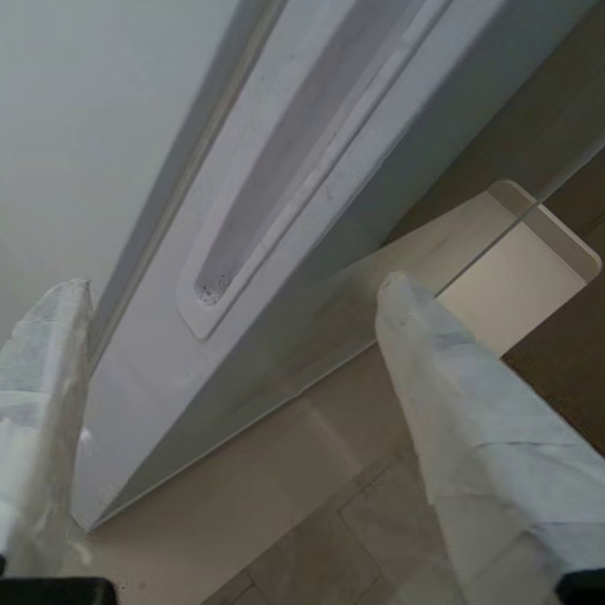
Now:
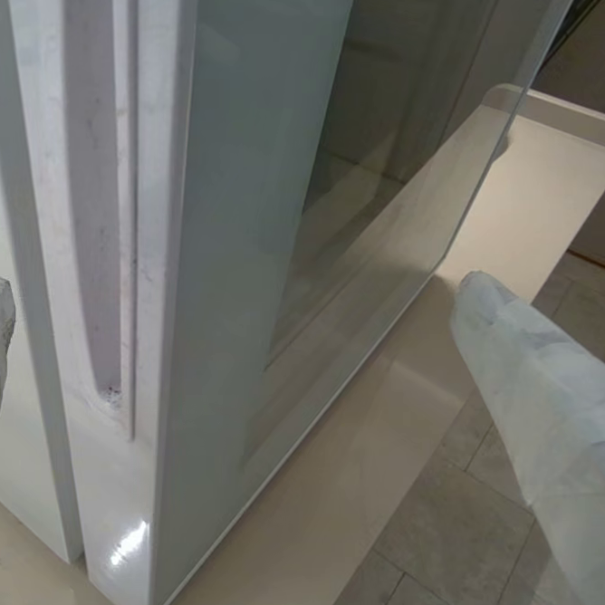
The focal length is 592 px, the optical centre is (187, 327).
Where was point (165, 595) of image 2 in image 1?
[116, 501]
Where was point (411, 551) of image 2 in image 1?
[266, 567]
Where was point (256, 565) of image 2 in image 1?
[189, 508]
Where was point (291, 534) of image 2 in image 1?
[226, 492]
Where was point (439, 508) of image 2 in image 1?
[304, 538]
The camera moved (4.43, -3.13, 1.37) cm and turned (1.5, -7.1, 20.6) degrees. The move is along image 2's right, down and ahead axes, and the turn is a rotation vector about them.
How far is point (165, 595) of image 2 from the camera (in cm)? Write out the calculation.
Match in image 1: (116, 501)
Lens distortion: small
Corrected for the turn = (116, 501) rotated by (-1.5, 7.1, -20.6) degrees = (257, 518)
Disparity in x = 257 - 165 = 92 px
Pixels from centre = 257 - 187 = 70 px
Depth = (focal length * move right - pixels from centre * move ahead) / disparity = (592 * 4.43 - 70 * 1.37) / 92 = (2622.56 - 95.9) / 92 = 2526.66 / 92 = 27.5 cm
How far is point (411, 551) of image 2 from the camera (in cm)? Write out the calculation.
Match in image 1: (266, 567)
Lens distortion: small
Corrected for the turn = (266, 567) rotated by (-1.5, 7.1, -20.6) degrees = (429, 535)
Disparity in x = 429 - 411 = 18 px
Pixels from centre = 429 - 187 = 242 px
Depth = (focal length * move right - pixels from centre * move ahead) / disparity = (592 * 4.43 - 242 * 1.37) / 18 = (2622.56 - 331.54) / 18 = 2291.02 / 18 = 127.3 cm
